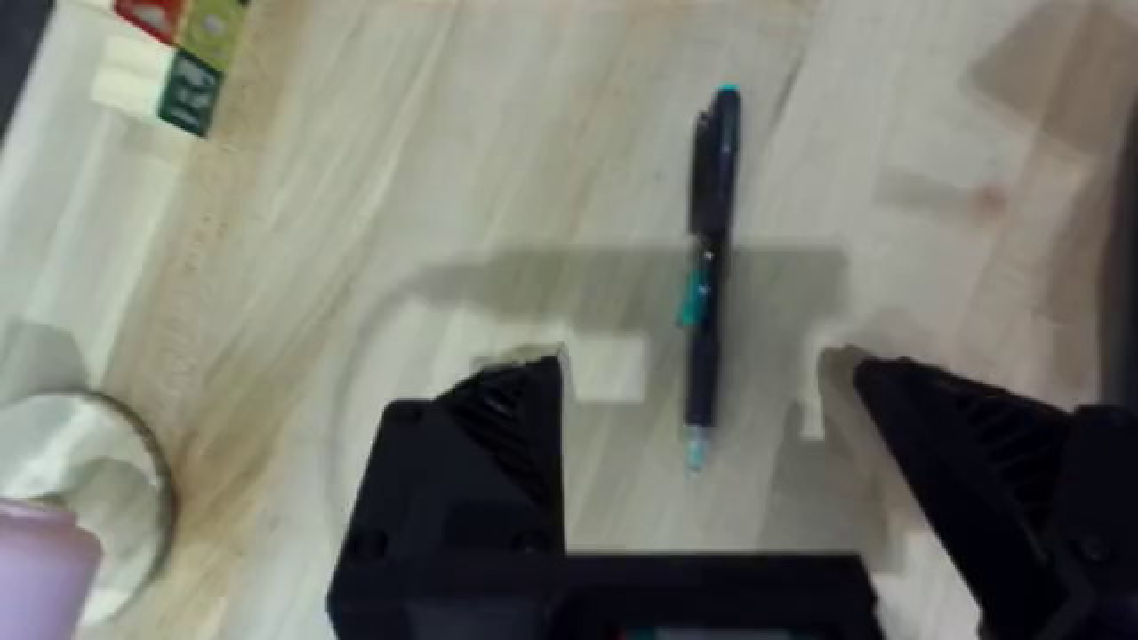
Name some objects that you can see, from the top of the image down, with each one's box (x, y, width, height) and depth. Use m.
1. black pen: [679, 85, 62, 386], 0.246 m
2. light purple cup: [0, 498, 103, 142], 0.209 m

